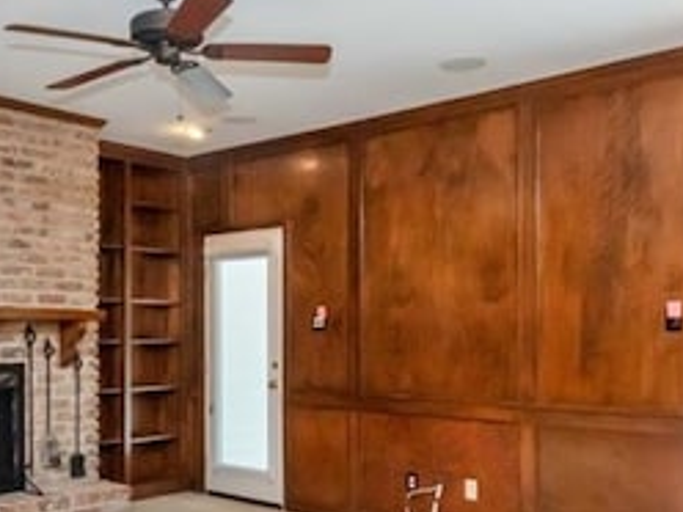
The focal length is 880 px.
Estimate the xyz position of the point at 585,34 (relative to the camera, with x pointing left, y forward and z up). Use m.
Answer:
(-1.15, 4.53, 1.04)

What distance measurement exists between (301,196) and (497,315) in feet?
5.96

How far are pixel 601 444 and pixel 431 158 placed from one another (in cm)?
206

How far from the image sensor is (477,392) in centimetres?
539

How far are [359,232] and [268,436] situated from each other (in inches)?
67.2

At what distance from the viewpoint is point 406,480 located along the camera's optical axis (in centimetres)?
568

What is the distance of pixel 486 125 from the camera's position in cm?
551

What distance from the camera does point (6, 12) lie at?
3.92 m

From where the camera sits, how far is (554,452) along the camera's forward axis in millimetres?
5040

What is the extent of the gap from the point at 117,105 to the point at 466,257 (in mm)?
2356

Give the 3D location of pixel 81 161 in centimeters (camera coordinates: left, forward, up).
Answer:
(173, 576, 61)

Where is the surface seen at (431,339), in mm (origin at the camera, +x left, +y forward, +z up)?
(-552, 5636, -552)

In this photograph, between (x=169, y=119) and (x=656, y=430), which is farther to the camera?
(x=169, y=119)

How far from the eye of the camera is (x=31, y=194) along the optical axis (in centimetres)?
543

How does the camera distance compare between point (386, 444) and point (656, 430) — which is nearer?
point (656, 430)

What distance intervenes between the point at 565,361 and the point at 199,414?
3.12 metres

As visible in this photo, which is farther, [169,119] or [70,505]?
[169,119]

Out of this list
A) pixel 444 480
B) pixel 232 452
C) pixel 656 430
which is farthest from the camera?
pixel 232 452

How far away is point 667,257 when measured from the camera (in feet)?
15.5

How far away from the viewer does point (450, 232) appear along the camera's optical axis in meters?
5.61

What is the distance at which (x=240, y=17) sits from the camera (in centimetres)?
410

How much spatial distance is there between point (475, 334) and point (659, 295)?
3.67 feet

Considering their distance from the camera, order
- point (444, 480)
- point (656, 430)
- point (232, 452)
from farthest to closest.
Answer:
point (232, 452) > point (444, 480) > point (656, 430)
